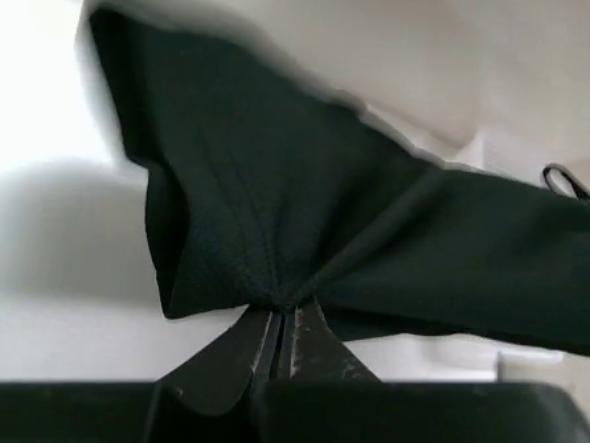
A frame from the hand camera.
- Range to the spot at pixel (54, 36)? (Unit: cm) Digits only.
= 53.4
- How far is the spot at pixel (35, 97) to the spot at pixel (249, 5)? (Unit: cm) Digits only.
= 25.4
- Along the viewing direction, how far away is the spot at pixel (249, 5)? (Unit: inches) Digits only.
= 23.7
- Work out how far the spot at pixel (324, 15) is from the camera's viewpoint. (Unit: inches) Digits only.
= 23.7
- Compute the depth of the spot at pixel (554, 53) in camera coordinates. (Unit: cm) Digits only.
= 61.3
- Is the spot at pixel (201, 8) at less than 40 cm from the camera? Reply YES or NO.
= NO.
